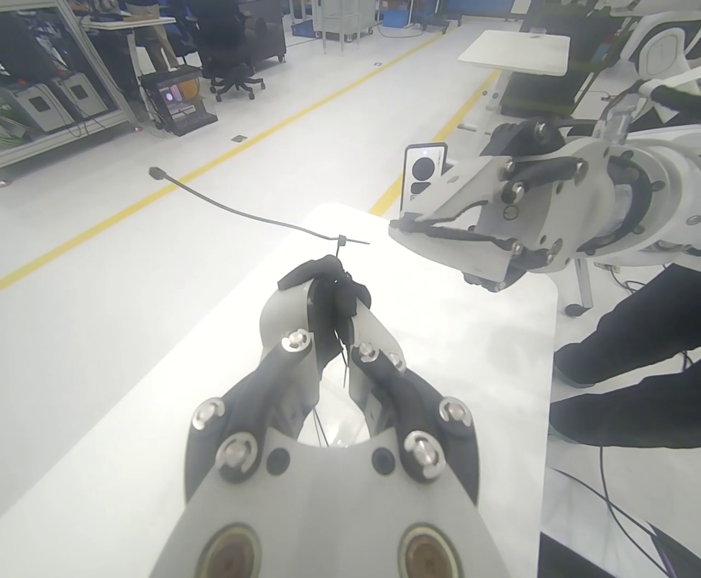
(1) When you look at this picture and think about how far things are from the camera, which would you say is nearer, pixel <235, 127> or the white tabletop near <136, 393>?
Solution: white tabletop near <136, 393>
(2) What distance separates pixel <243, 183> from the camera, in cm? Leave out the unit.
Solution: 191.4
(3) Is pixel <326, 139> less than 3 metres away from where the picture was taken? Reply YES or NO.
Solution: YES
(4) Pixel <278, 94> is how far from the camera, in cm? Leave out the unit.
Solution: 298.9
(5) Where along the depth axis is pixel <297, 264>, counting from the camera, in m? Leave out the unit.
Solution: 0.568
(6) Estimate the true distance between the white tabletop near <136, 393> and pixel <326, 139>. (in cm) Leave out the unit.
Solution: 246.8
